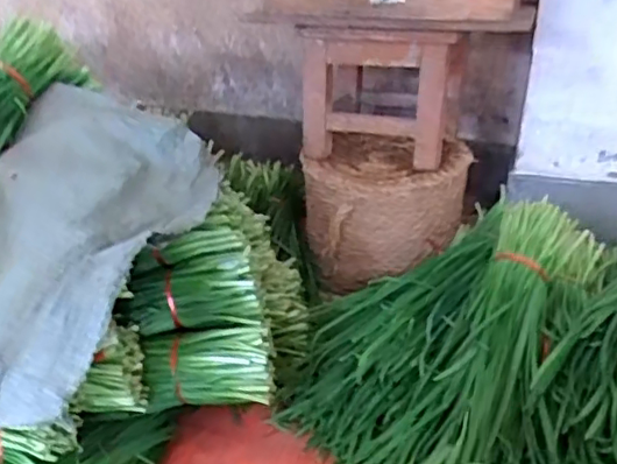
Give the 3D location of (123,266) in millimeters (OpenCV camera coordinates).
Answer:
(-203, 38, 734)

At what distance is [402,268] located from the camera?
115.6cm

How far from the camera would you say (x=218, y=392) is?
2.775 feet

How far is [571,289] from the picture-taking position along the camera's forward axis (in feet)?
3.259

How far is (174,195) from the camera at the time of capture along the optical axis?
34.72 inches

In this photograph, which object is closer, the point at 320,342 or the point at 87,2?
the point at 320,342

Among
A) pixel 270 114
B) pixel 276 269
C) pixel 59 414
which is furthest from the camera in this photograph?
pixel 270 114

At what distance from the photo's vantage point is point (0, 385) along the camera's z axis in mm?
693

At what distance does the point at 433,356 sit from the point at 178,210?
37.7cm

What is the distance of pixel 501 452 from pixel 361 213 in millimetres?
448

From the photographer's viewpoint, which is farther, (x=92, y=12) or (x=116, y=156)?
(x=92, y=12)

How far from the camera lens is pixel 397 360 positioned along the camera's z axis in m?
0.885

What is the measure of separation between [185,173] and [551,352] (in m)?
0.514

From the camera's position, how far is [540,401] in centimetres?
82.8

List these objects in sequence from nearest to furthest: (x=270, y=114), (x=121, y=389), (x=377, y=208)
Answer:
(x=121, y=389) < (x=377, y=208) < (x=270, y=114)

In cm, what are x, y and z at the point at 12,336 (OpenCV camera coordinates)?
(-31.5, 11.1, 69.5)

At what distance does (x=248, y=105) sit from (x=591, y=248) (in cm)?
77.6

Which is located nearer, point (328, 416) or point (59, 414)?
point (59, 414)

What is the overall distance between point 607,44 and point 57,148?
894 millimetres

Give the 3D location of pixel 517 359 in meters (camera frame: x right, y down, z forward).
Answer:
(0.254, 0.157, 0.855)

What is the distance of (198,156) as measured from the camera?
91.3cm

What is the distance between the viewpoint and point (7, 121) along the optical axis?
904mm

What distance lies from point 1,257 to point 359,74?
0.713m
